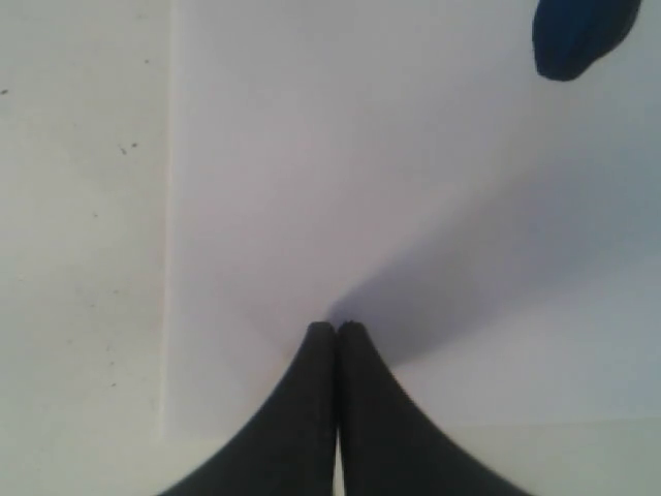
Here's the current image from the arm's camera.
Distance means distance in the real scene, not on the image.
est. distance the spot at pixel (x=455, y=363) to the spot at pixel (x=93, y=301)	9.1 cm
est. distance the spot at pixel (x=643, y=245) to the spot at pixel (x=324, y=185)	9.0 cm
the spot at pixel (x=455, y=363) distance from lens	13.5 cm
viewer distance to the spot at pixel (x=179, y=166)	11.3 cm
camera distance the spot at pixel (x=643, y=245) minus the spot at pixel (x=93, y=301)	2.5 cm
